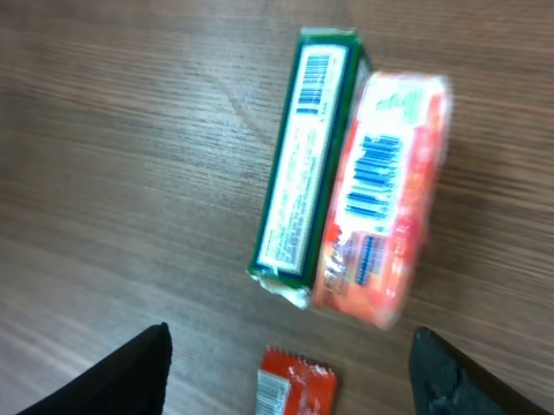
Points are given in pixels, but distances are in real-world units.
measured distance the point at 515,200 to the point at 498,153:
1.9 centimeters
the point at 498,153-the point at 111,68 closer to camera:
the point at 498,153
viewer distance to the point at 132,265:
20.1 centimeters
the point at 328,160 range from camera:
13.3 centimeters
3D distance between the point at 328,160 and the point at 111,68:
15.3 centimeters
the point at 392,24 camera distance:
16.2 centimeters
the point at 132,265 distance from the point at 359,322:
12.1 centimeters
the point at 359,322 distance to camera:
15.8 centimeters
